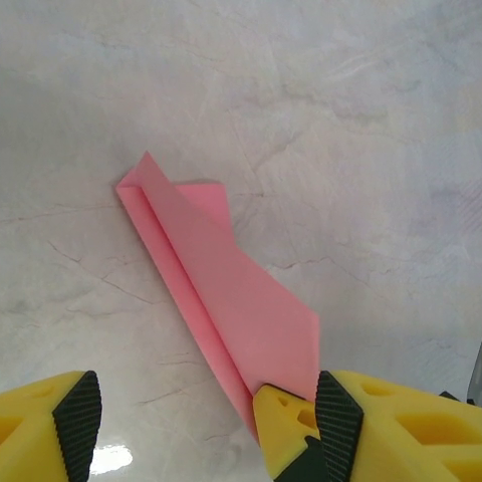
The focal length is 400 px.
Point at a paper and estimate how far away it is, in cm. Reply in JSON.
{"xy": [255, 333], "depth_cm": 19.2}
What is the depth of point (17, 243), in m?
0.165
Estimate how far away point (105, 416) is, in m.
0.185
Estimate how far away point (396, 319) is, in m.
0.366
